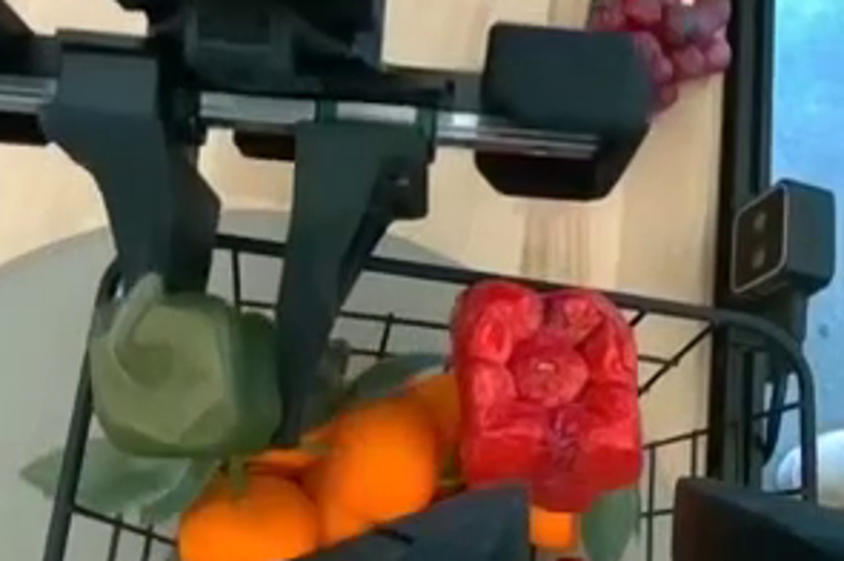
Any idea how wide the red pepper seen at [542, 347] is? 2.1 inches.
distance from camera to the red pepper seen at [542, 347]? 10.9 inches.
Is the breadth of the green pepper seen at [178, 350] smaller than 1 inch? No.
